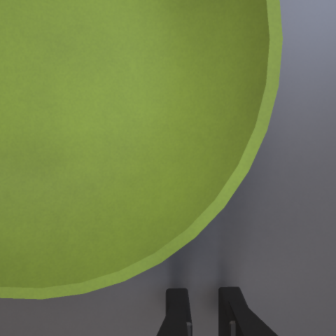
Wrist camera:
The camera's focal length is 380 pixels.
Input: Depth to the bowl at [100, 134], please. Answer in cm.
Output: Close to 11.2 centimeters.
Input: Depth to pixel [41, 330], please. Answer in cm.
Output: Close to 12.6 centimeters.
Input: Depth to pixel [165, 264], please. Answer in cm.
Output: Close to 12.3 centimeters.
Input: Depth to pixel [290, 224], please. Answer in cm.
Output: Close to 12.1 centimeters.
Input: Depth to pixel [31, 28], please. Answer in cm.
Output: Close to 10.7 centimeters.
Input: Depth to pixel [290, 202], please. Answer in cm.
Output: Close to 11.9 centimeters.
